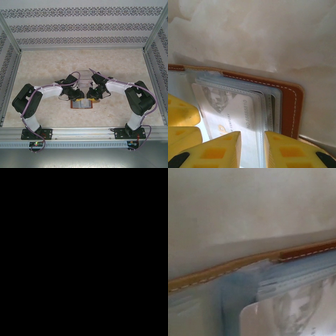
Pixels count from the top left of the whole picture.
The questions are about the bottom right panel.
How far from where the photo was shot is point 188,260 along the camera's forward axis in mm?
84

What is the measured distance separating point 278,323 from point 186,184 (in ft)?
0.16

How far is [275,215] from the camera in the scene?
0.10 metres

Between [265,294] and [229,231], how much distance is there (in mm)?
22

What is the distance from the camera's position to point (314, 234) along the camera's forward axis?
0.353ft

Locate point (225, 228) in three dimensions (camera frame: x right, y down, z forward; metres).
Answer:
(-0.008, -0.007, 0.087)

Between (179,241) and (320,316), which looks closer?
(179,241)

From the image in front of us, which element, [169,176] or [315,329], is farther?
[315,329]

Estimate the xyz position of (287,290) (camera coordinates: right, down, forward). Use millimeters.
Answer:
(11, 12, 88)

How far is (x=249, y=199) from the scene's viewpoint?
0.290ft

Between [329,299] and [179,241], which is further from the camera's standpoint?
[329,299]

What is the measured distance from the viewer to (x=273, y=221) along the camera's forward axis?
0.10 metres

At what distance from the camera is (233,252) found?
9.1cm

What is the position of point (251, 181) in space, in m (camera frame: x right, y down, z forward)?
(0.000, -0.021, 0.087)

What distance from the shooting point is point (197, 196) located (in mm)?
80

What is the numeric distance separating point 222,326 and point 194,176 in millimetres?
47

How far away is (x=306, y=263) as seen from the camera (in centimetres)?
9.5

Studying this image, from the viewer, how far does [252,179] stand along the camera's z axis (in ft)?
0.28

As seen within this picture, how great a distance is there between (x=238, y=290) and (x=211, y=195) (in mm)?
28

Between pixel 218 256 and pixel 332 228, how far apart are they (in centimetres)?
4.9

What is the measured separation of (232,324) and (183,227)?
32mm
